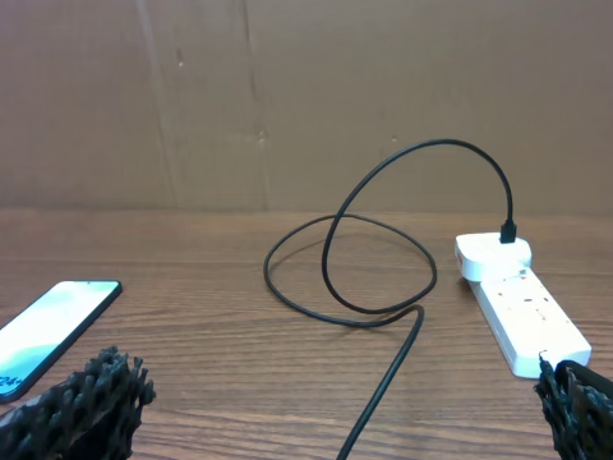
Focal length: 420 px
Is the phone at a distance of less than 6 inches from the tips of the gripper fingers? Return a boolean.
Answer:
False
